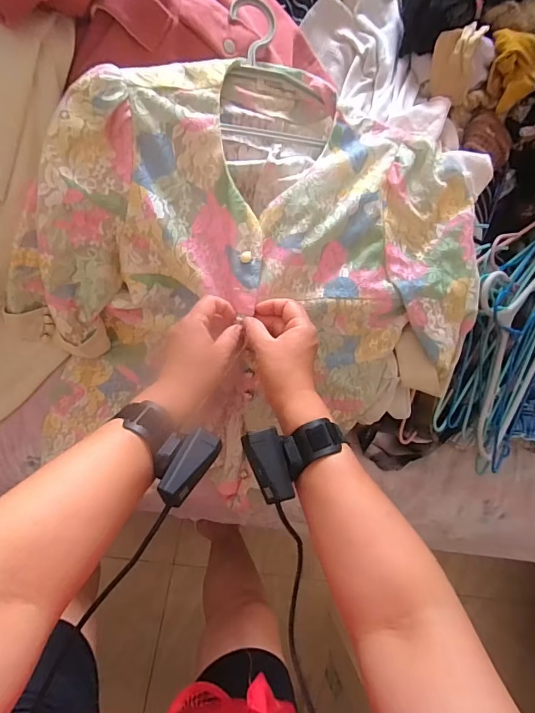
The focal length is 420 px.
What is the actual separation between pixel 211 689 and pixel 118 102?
700mm

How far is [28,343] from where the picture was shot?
0.572 meters

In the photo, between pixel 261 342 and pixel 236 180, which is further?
pixel 236 180

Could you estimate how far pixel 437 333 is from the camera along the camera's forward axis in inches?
20.96

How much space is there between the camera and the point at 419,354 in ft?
1.802

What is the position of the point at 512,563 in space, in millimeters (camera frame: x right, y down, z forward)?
(777, 657, 1352)

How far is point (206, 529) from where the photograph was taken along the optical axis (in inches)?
44.22

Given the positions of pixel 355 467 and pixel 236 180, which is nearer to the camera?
pixel 355 467

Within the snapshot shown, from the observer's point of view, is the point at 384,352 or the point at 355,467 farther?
the point at 384,352

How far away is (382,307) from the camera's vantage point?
20.52 inches

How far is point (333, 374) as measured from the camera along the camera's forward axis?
542mm

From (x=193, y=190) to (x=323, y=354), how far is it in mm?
252

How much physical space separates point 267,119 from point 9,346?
44.9cm

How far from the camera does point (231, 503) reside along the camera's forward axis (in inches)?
25.86

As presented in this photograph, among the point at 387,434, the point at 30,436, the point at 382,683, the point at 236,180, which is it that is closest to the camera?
the point at 382,683

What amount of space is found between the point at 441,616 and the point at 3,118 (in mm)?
592

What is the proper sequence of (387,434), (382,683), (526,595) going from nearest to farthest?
1. (382,683)
2. (387,434)
3. (526,595)

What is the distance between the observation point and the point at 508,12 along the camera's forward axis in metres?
0.602

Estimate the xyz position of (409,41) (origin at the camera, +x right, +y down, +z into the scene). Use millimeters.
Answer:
(201, -446, 594)

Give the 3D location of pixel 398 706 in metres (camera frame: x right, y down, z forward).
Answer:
(0.085, 0.229, 0.278)

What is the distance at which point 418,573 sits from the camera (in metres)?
0.336

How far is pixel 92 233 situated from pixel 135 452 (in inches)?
10.63

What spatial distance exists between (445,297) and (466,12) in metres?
0.375
